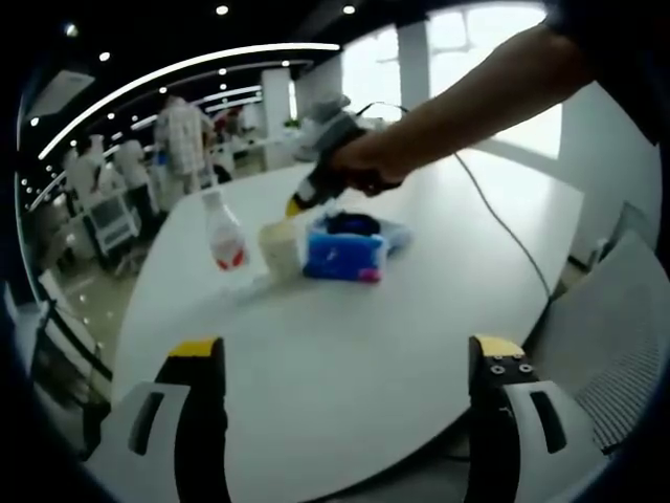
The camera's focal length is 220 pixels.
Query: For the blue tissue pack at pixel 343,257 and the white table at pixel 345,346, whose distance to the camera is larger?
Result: the blue tissue pack
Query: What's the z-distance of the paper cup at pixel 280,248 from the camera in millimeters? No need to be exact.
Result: 318 millimetres
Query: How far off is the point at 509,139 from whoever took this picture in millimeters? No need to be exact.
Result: 1616 millimetres
